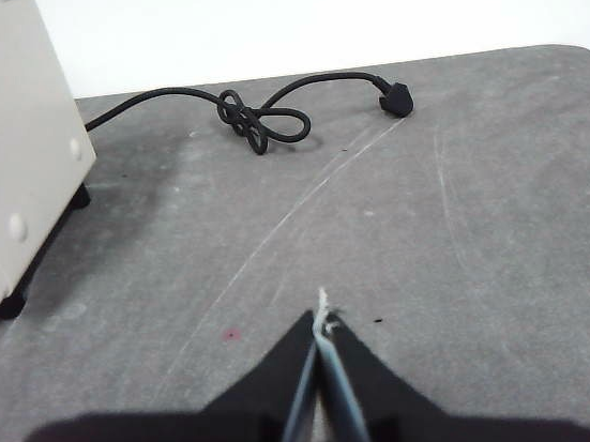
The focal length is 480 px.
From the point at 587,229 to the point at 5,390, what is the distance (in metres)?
0.376

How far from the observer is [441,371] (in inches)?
9.70

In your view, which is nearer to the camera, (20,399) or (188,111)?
(20,399)

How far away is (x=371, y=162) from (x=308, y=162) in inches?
2.37

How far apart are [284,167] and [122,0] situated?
36.8cm

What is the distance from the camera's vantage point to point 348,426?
0.086 metres

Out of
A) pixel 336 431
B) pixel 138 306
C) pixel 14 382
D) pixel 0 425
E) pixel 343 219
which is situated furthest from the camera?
pixel 343 219

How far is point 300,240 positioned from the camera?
1.182 ft

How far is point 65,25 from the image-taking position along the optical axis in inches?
26.21

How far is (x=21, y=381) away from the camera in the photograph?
27.9cm

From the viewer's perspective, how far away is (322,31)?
67.4 centimetres

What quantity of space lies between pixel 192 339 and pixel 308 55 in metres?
0.513

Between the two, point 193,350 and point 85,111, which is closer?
point 193,350

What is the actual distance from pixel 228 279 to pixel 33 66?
0.212m

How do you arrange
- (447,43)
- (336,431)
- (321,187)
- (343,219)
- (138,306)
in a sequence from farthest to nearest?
(447,43) → (321,187) → (343,219) → (138,306) → (336,431)

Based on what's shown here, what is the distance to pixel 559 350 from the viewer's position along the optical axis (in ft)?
0.810

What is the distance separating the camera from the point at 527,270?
30.0cm

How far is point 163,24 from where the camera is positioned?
0.666 metres

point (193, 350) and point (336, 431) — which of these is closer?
point (336, 431)

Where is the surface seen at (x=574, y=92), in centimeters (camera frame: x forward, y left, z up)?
(52.9, -31.2, 14.4)

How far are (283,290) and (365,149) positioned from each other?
213mm

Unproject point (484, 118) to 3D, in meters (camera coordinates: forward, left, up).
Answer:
(0.503, -0.200, 0.109)

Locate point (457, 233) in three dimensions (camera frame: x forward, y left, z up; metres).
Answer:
(0.341, -0.117, -0.009)
